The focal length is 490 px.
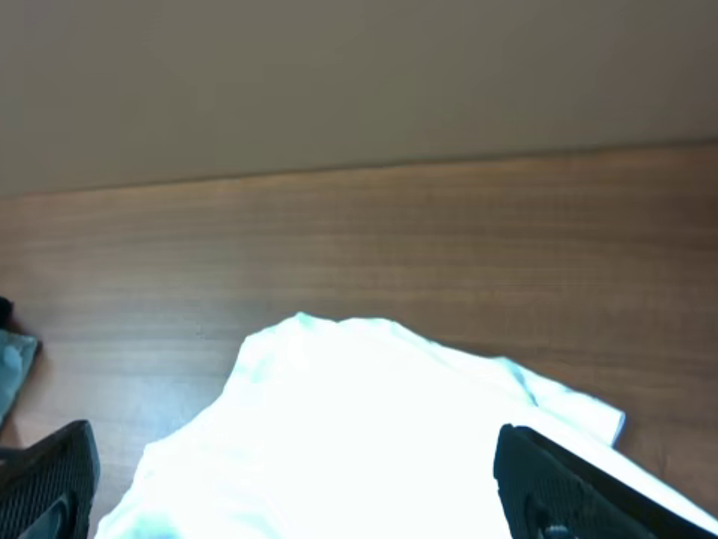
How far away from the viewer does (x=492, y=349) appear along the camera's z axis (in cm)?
45.9

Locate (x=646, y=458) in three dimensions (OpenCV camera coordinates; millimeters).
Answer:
(218, 145, 394)

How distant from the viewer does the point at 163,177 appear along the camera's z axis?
0.652 m

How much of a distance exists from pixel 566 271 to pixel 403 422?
210mm

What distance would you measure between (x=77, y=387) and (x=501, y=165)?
1.792 feet

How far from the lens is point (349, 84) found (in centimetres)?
48.9

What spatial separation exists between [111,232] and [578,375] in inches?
23.05

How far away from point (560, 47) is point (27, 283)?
69.5 centimetres

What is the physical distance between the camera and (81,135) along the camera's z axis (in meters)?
0.588

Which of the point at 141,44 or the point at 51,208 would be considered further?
the point at 51,208

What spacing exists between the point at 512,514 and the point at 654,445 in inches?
14.78

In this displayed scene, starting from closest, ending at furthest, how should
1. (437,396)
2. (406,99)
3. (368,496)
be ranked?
(368,496), (437,396), (406,99)

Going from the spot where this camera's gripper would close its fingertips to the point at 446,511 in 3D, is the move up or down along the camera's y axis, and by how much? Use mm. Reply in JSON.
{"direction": "down", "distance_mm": 161}

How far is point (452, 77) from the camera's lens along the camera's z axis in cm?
47.2

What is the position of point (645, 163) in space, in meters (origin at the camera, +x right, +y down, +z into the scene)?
(0.288, -0.107, 0.522)

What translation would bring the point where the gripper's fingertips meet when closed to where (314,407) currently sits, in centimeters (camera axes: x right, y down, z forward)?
(-3.3, 9.8, 36.9)

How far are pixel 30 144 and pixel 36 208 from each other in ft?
0.433

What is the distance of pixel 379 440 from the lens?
0.437 metres

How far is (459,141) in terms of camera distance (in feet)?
1.804

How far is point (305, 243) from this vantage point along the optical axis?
56.2cm

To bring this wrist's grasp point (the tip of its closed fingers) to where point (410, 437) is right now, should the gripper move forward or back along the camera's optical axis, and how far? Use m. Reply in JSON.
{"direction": "forward", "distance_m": 0.339}

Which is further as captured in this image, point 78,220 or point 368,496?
point 78,220

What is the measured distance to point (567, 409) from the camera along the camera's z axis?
421 mm

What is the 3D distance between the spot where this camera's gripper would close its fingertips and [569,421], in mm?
379

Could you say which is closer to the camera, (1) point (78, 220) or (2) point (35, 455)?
(2) point (35, 455)

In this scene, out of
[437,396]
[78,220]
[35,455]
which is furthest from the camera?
[78,220]

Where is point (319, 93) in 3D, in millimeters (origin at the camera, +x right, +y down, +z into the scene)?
(-42, -183, 501)
